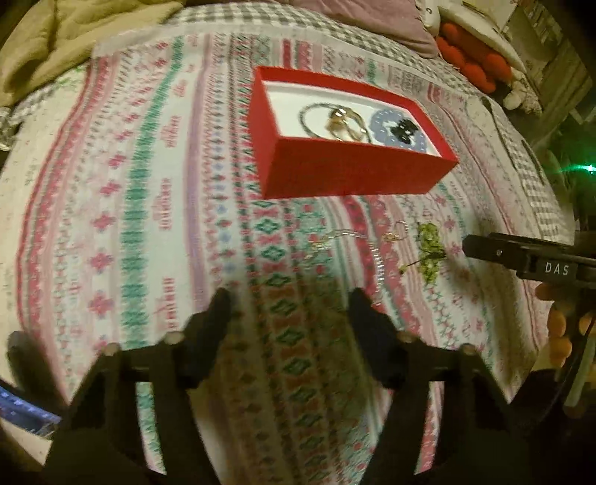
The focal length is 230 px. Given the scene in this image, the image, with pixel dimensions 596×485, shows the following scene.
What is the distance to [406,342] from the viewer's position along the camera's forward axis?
0.068m

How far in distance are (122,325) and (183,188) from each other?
100 mm

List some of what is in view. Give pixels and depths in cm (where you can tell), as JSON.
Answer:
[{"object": "pink pillow", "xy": [372, 18]}, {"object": "thin chain", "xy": [376, 257]}, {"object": "red plush", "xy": [476, 56]}, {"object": "red box", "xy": [350, 172], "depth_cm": 14.9}, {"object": "green bead bracelet", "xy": [428, 244]}]

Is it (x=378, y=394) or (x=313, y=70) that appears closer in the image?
(x=378, y=394)

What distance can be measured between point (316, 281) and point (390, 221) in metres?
0.088

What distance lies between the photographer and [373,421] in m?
0.109

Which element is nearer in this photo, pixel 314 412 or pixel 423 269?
pixel 314 412

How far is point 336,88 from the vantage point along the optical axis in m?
0.173

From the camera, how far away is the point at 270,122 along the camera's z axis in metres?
0.118

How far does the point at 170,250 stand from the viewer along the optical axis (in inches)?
5.09

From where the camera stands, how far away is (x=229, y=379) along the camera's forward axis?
0.107 metres

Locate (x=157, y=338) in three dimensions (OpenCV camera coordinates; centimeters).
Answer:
(-7.7, 5.9, 10.8)

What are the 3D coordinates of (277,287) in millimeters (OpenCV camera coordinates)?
(-7, 31, 137)

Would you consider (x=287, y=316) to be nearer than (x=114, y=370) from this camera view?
No

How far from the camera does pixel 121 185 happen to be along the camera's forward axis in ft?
0.441

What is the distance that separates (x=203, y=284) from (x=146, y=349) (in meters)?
0.065

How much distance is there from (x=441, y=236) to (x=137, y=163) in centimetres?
28.1

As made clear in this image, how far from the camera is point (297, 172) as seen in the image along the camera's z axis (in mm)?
138
